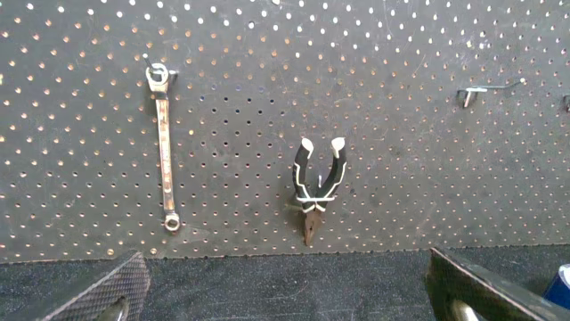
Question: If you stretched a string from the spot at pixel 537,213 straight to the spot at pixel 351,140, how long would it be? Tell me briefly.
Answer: Estimated: 328 mm.

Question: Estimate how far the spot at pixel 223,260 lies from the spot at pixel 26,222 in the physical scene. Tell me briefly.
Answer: approx 237 mm

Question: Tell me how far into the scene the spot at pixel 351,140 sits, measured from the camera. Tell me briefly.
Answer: About 358 mm from the camera.

